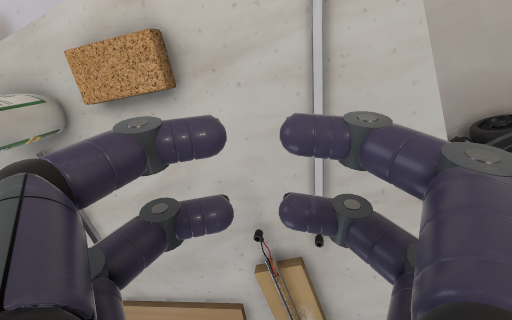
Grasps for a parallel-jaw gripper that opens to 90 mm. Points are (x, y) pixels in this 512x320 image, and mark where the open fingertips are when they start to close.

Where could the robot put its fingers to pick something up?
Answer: [[113, 30], [138, 104]]

